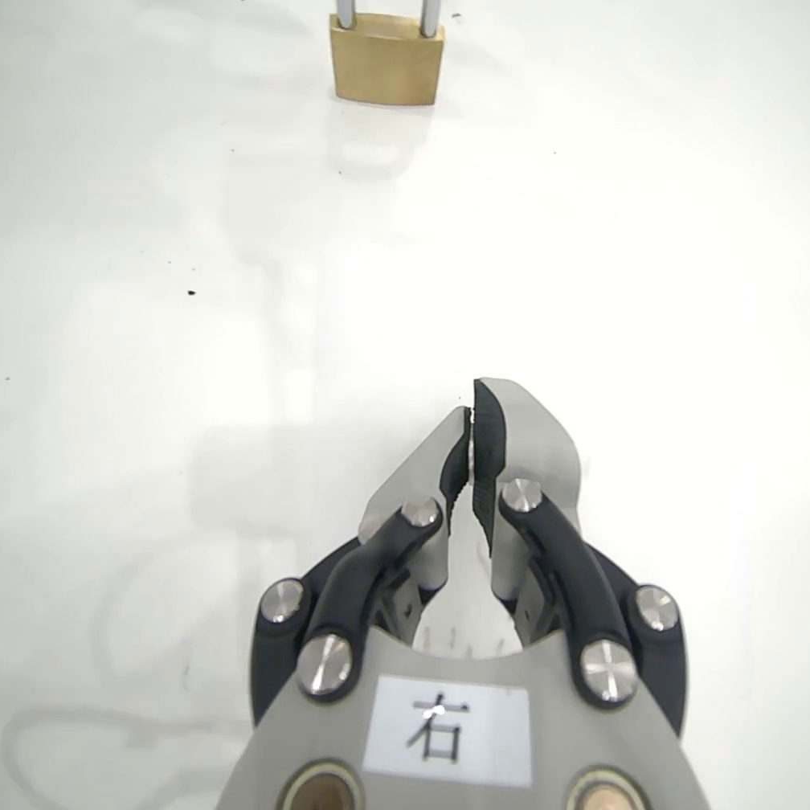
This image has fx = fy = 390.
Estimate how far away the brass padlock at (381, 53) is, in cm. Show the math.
Real size ≈ 4.5 cm
Opposite edges: (331, 53), (442, 53)
Apparent size = 442 − 331 = 111 px
Distance from the camera = focal length × real size ÷ apparent size = 390 × 4.5 ÷ 111 = 15.8 cm
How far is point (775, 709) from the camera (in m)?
0.174
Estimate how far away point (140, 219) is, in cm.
14.3
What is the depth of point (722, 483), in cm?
18.1
